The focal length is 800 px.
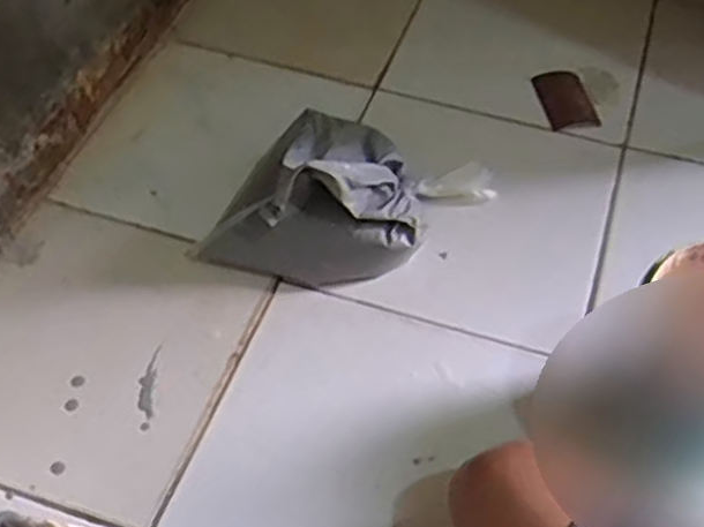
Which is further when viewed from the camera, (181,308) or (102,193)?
(102,193)

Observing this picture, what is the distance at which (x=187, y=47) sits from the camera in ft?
3.580

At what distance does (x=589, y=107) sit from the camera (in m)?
1.029

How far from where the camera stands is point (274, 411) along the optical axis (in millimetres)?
763

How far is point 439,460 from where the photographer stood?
0.736m

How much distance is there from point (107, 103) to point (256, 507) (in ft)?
1.858

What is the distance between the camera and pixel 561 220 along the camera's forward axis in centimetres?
91.4

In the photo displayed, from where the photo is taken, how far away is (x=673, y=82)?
105.0 cm

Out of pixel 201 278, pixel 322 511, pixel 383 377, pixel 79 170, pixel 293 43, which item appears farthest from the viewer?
pixel 293 43

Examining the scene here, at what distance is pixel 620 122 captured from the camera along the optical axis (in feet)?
3.243

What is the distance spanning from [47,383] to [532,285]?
519 mm

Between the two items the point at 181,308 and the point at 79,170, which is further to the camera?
the point at 79,170

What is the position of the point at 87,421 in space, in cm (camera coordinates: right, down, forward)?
(-25.1, 15.1, 77.8)

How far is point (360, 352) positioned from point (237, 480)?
6.86 inches

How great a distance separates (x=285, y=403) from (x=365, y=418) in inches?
3.05

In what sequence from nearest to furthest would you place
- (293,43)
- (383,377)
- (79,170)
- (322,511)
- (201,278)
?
(322,511)
(383,377)
(201,278)
(79,170)
(293,43)

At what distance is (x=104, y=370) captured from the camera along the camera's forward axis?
31.80 inches

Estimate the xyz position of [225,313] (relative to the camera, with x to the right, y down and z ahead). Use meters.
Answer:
(-0.133, 0.052, 0.854)

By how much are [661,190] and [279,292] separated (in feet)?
1.561

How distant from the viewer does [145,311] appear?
85.0cm

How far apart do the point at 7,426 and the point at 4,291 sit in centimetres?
16.3

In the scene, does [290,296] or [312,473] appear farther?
[290,296]

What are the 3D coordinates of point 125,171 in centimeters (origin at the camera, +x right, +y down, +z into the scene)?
(-26.4, -10.8, 95.2)
